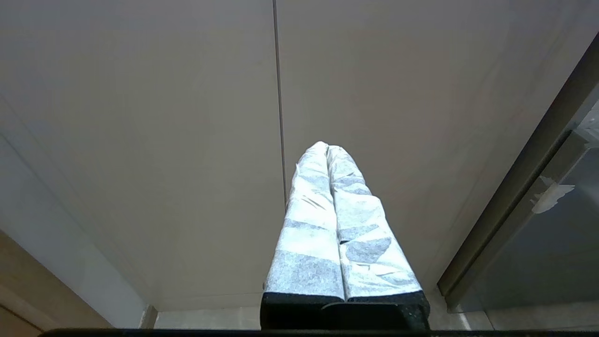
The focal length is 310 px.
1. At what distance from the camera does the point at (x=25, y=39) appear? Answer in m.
~0.533 metres
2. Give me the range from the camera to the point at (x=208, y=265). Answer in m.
~1.058 metres
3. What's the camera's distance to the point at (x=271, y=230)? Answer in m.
~0.939 metres
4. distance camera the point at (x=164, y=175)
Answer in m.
~0.767 metres
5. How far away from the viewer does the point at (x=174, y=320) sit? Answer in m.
~1.226 metres
